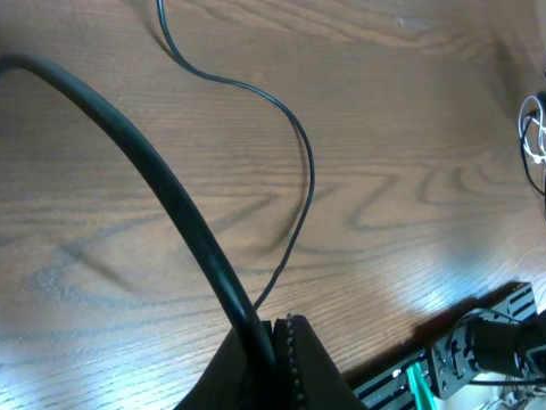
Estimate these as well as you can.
Operator: Which of the surface at 437,46 and the surface at 193,153 is at the front, depth-wise? Tell me briefly.
Robot: That would be the surface at 193,153.
Operator: Depth-wise, the surface at 382,232 or the surface at 200,134: which comes first? Tell me briefly.
Robot: Closer: the surface at 200,134
Operator: What's the depth of the surface at 94,292 in this frame (cm)? Tell me briefly.
Robot: 27.2 centimeters.
Operator: is the surface at 43,303 closer than 50 centimeters to the camera
Robot: yes
Operator: Say the depth of the surface at 448,59. Report lengths in cm. Tell me briefly.
Robot: The camera is 59.4 centimeters from the surface at 448,59.
Operator: how far the surface at 43,303 from the surface at 200,134
Report lengths in cm. Tell me briefly.
Robot: ~18.1 centimeters
